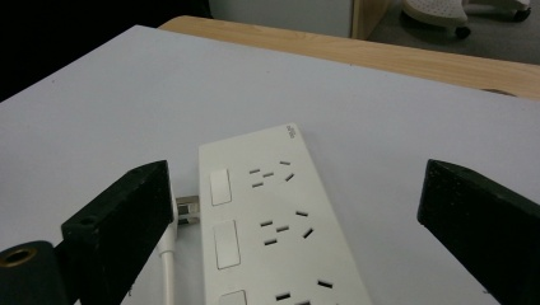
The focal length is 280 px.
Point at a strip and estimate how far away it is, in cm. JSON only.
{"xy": [268, 216], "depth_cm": 17.7}
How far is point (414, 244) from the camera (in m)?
0.177
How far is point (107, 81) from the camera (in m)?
0.377
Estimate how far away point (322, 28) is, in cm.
139.0
